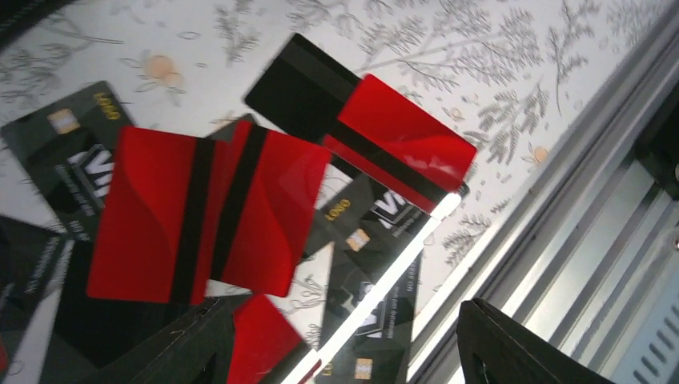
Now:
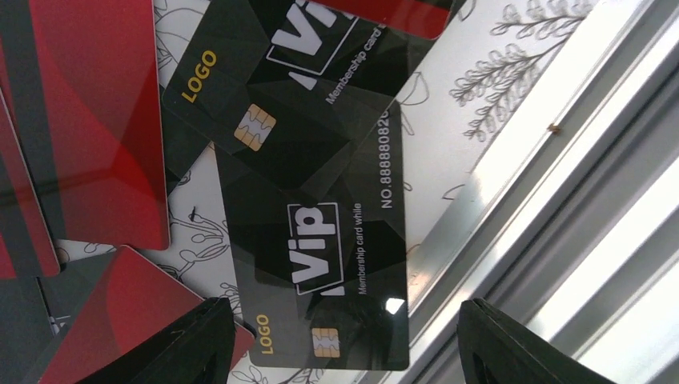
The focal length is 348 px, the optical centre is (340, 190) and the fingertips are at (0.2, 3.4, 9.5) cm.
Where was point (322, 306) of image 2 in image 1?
[366, 343]
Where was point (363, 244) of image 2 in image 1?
[396, 308]
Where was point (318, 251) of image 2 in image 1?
[372, 310]
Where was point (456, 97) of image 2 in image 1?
[444, 245]
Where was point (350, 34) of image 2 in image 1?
[410, 210]
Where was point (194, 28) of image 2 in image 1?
[341, 188]
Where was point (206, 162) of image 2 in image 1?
[325, 251]
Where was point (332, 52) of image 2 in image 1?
[400, 215]
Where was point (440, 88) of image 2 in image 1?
[438, 240]
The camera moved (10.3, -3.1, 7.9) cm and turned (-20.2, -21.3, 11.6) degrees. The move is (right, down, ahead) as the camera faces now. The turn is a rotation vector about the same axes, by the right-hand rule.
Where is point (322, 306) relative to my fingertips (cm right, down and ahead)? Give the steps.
Match in image 1: (366, 343)
Lens distortion: small
Corrected for the turn = (366, 343) rotated by (20.2, 21.3, -11.6) degrees = (518, 198)
Disparity in x = 518 − 322 = 196 px
Pixels from centre = 518 − 340 = 178 px
Depth = (focal length × move right − pixels from centre × move ahead) ÷ disparity = (348 × 10.3 − 178 × 7.9) ÷ 196 = (3584.4 − 1406.2) ÷ 196 = 2178.2 ÷ 196 = 11.1 cm
Right of the camera = (x − centre x) × depth ÷ focal length = (322 − 340) × 11.1 ÷ 348 = -0.6 cm
Down from the camera = (y − centre y) × depth ÷ focal length = (306 − 190) × 11.1 ÷ 348 = 3.7 cm
From the fingertips = (right, down, depth) − fingertips = (-0.6, 3.7, 11.1) − (0.2, 3.4, 9.5) = (-0.8, 0.3, 1.6) cm
Is that point where the fingertips would close? maybe
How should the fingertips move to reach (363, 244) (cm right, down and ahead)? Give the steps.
Match in image 1: (396, 308)
Lens distortion: small
Corrected for the turn = (396, 308) rotated by (20.2, 21.3, -11.6) degrees = (551, 159)
Disparity in x = 551 − 363 = 188 px
Pixels from centre = 551 − 340 = 211 px
Depth = (focal length × move right − pixels from centre × move ahead) ÷ disparity = (348 × 10.3 − 211 × 7.9) ÷ 188 = (3584.4 − 1666.9) ÷ 188 = 1917.5 ÷ 188 = 10.2 cm
Right of the camera = (x − centre x) × depth ÷ focal length = (363 − 340) × 10.2 ÷ 348 = 0.7 cm
Down from the camera = (y − centre y) × depth ÷ focal length = (244 − 190) × 10.2 ÷ 348 = 1.6 cm
From the fingertips = (right, down, depth) − fingertips = (0.7, 1.6, 10.2) − (0.2, 3.4, 9.5) = (0.5, -1.8, 0.7) cm
Is that point where the fingertips would close? maybe
